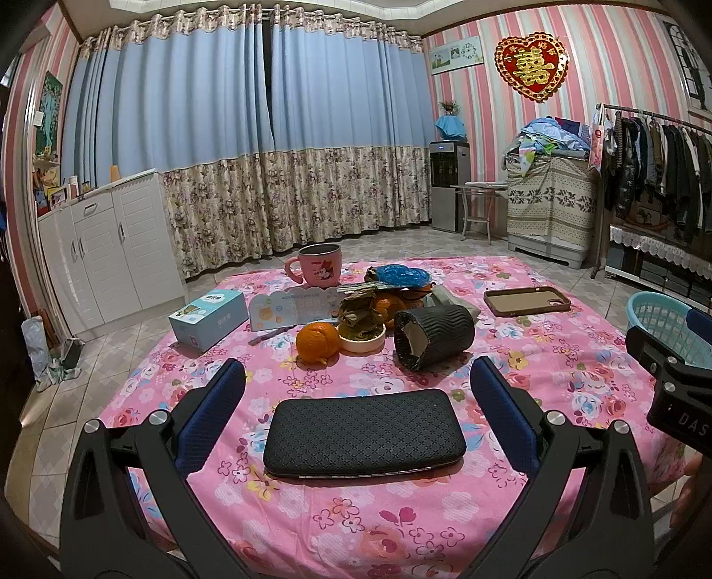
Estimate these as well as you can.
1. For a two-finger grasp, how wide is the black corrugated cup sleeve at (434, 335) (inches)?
2.3
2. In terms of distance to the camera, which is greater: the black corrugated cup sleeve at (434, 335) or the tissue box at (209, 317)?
tissue box
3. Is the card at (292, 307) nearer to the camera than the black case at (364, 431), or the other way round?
black case
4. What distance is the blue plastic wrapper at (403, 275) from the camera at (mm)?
365
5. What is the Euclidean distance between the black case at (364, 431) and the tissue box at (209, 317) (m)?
0.264
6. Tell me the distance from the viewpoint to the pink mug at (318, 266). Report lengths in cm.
47.7
